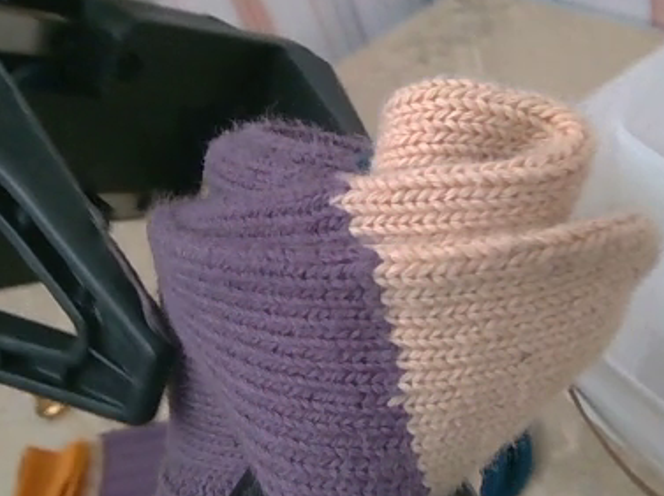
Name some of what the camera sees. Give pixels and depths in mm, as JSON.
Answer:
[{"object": "rolled sock", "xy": [287, 335], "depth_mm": 64}]

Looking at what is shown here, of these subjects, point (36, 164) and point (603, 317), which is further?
point (36, 164)

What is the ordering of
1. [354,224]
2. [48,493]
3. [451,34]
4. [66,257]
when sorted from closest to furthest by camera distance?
[354,224] < [66,257] < [48,493] < [451,34]

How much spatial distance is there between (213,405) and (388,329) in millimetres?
43

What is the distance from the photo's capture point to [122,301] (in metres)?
0.096

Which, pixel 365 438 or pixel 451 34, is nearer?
pixel 365 438

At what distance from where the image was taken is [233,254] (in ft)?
0.226

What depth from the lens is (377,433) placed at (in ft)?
0.208

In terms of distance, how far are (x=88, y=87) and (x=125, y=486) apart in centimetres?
34.3

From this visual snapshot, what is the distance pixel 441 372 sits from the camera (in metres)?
0.062

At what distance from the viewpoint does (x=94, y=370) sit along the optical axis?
0.330 feet

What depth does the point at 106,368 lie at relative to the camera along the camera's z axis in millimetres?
100

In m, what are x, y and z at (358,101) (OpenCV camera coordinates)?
(0.027, -0.148, 0.698)

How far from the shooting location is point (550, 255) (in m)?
0.062

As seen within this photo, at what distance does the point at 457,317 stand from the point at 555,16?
0.705 meters

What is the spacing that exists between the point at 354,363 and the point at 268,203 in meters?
0.018

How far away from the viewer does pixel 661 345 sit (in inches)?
12.18

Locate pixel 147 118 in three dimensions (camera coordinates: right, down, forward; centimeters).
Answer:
(-4.6, -3.2, 17.2)
